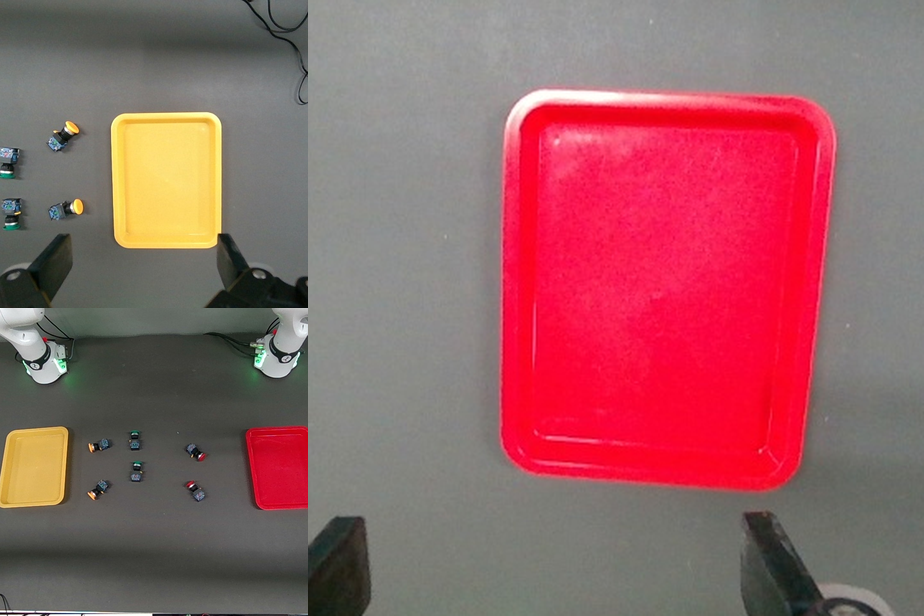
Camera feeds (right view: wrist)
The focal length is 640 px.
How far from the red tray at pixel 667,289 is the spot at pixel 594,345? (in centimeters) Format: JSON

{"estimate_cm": 8.2}

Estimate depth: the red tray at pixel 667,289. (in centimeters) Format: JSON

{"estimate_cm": 56.1}

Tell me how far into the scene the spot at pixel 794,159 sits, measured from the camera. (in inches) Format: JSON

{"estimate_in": 21.1}

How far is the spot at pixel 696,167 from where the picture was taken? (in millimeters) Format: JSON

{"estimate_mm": 541}

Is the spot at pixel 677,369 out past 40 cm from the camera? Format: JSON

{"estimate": true}

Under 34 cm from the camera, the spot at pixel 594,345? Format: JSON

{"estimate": false}

